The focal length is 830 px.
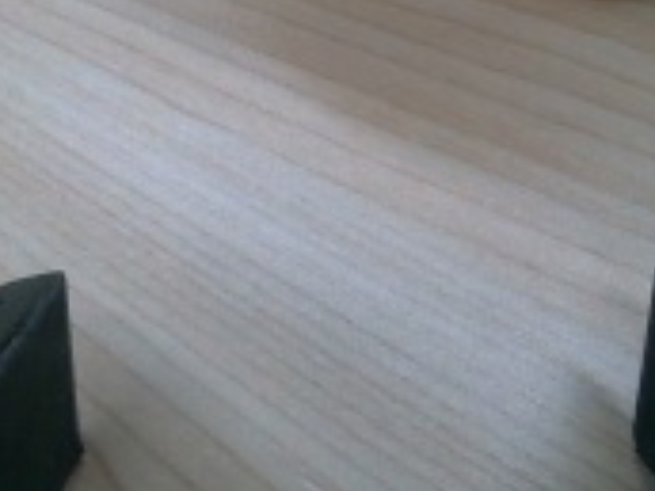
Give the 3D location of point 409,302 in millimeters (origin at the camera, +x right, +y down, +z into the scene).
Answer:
(11, 8, 115)

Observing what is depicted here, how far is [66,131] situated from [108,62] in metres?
0.01

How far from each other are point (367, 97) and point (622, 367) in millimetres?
56

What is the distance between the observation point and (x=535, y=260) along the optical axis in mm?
120

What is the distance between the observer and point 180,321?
0.369ft

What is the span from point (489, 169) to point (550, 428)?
0.04 m

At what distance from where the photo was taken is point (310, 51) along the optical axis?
139 mm

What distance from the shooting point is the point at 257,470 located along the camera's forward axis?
0.10m

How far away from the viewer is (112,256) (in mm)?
117

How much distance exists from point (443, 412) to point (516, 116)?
2.03 inches

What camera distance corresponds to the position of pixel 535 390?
0.359 feet

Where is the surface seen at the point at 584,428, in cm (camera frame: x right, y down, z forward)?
(3.3, 2.3, 10.7)

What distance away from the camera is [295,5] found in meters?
0.14

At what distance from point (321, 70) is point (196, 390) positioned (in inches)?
2.30

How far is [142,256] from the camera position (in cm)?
11.7

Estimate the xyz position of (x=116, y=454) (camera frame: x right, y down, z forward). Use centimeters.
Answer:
(-2.7, 2.6, 10.3)

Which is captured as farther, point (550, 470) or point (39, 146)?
point (39, 146)

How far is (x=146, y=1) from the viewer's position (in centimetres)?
14.4

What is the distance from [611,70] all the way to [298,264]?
6.3 cm

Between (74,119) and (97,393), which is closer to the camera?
(97,393)
